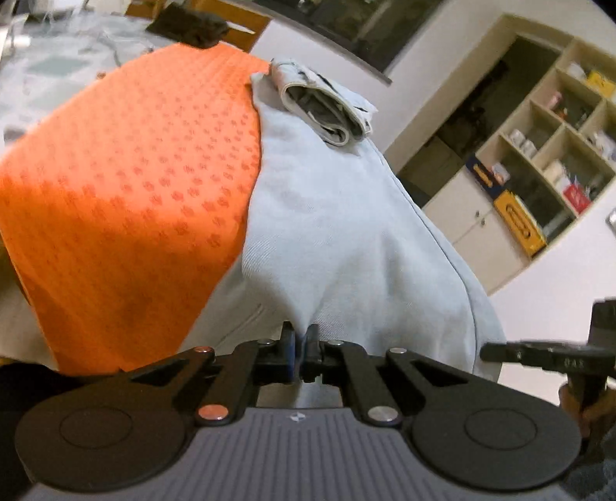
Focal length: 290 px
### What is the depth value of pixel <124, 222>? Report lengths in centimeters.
19.1 cm

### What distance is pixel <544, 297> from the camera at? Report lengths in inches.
37.0 in

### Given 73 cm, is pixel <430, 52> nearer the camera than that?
No

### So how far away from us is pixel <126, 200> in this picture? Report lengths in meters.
0.190 m

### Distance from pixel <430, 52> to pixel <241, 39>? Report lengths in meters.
1.567 m

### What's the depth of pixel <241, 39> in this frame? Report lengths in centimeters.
111.3 cm

